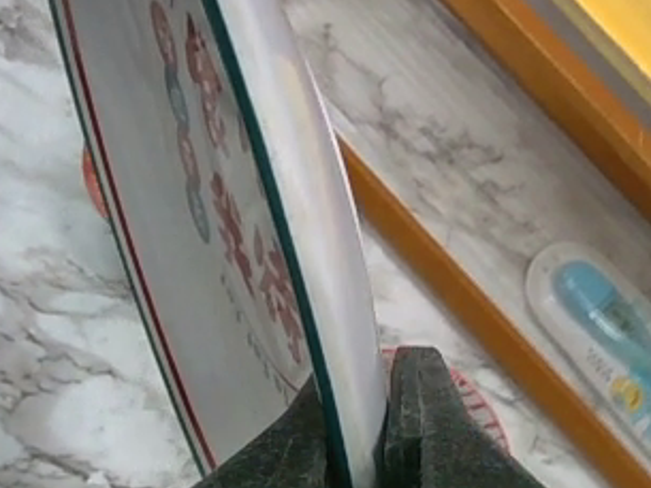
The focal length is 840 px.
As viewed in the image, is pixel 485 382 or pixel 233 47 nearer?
pixel 233 47

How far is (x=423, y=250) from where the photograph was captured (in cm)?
48.7

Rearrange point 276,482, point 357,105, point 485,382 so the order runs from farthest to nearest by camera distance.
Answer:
point 357,105 → point 485,382 → point 276,482

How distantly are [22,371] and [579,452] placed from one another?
1.014 feet

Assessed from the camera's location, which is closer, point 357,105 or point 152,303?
point 152,303

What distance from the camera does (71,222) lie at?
0.462m

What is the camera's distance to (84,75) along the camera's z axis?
0.771ft

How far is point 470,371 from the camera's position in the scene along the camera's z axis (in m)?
0.490

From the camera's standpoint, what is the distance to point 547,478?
47.3cm

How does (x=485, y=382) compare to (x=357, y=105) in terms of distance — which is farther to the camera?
(x=357, y=105)

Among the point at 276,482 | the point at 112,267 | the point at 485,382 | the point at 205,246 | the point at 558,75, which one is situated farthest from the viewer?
the point at 485,382

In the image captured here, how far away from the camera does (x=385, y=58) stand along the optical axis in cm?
57.4

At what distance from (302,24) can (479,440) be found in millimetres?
500

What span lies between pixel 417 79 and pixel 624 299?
202 millimetres

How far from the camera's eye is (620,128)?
387 mm

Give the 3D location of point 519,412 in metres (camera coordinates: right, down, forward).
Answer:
(0.115, 0.100, 0.486)

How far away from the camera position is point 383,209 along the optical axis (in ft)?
1.616

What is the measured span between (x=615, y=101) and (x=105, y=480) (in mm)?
306

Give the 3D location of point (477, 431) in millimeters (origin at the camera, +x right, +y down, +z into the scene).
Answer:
(18, 23, 100)

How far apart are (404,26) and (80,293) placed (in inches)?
11.52

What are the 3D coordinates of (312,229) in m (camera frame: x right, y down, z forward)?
(-0.001, -0.002, 0.094)

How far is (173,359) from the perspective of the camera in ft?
0.824

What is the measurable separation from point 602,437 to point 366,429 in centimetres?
40.4
